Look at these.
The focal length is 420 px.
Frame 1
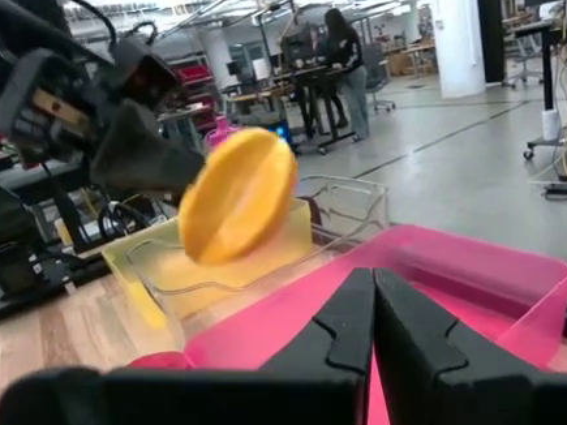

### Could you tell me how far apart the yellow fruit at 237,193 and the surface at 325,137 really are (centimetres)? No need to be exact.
535

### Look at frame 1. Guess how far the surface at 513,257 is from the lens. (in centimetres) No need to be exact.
33

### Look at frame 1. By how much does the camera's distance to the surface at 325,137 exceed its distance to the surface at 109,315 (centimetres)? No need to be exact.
494

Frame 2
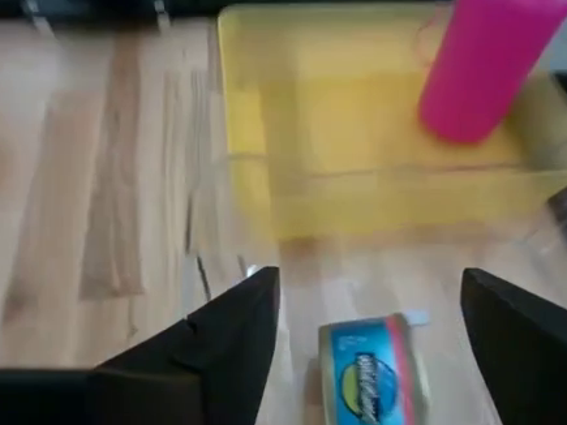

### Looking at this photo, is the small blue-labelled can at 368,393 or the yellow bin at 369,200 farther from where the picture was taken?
yellow bin

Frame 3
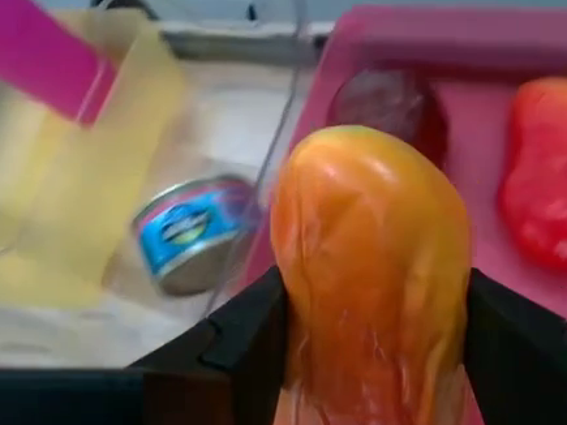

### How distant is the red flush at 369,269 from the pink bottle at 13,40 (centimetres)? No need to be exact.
38

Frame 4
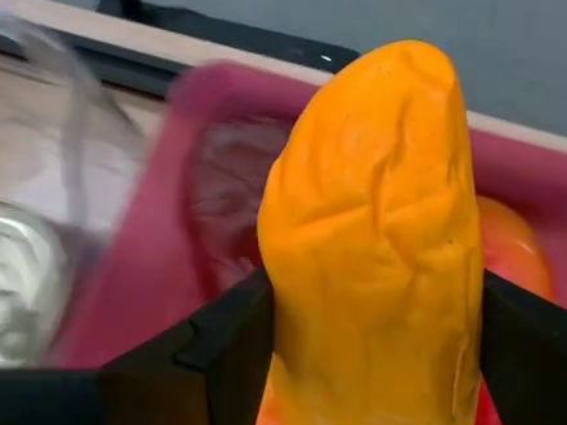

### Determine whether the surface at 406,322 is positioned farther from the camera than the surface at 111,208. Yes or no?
No.

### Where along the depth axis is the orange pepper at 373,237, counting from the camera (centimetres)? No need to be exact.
8

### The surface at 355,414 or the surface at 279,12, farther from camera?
surface at 279,12

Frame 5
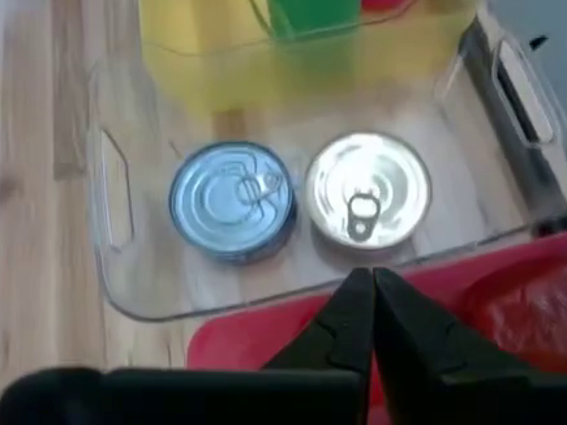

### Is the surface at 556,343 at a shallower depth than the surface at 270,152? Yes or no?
Yes.

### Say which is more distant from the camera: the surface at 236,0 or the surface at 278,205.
surface at 236,0

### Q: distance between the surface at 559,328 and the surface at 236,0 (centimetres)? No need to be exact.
38

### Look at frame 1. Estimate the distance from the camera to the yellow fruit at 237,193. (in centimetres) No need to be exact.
29

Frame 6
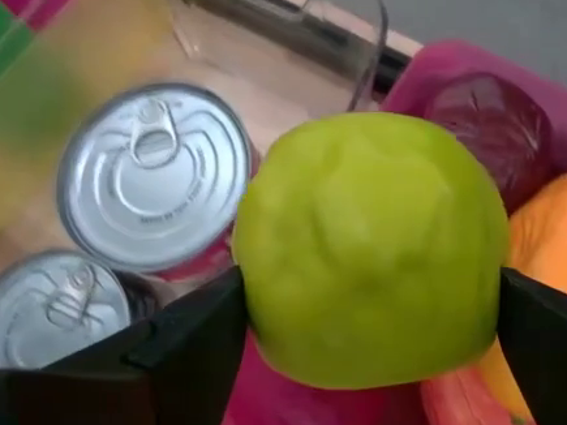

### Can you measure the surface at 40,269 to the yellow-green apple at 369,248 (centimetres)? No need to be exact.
20

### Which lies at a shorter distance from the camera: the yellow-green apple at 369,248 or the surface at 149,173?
yellow-green apple at 369,248

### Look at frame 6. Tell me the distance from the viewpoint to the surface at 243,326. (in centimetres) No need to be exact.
10

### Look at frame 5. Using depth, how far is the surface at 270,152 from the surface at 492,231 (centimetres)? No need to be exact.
18

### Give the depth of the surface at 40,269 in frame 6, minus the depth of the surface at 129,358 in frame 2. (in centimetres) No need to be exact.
16

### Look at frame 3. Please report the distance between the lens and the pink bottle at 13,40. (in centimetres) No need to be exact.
36

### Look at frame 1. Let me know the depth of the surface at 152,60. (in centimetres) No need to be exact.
35

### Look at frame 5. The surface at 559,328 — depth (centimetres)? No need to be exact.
21

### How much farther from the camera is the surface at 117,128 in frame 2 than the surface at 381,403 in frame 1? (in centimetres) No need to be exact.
5

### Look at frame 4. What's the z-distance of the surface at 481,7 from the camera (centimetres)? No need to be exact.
115

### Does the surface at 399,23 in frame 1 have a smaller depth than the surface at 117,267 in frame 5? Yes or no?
No.

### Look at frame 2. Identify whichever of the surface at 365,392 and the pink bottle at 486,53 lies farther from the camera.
pink bottle at 486,53

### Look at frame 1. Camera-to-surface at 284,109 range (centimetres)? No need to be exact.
583

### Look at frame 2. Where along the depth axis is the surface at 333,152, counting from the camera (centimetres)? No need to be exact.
35

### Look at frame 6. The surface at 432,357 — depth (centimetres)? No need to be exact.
9

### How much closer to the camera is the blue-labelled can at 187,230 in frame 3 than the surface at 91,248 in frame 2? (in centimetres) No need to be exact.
5

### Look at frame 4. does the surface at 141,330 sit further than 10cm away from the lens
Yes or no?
Yes.

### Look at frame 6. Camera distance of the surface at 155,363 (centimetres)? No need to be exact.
6

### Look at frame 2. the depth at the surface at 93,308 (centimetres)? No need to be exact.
28

